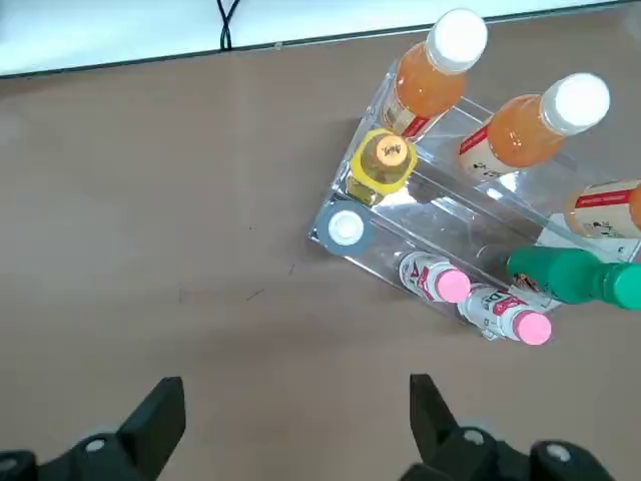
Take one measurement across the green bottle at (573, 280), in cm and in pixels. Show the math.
Actual size: about 6.1 cm
Opposite edges: (572, 302), (577, 248)
Size in the image = sqrt((577 - 572)^2 + (302 - 248)^2) = 54 px
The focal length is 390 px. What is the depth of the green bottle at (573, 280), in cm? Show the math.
Distance = focal length * actual size / size in the image = 390 * 6.1 / 54 = 44.1 cm
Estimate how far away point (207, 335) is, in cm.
66.2
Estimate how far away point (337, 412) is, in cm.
65.8
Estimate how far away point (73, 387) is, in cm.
66.9
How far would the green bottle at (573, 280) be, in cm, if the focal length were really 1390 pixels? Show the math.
Distance = focal length * actual size / size in the image = 1390 * 6.1 / 54 = 157.0 cm
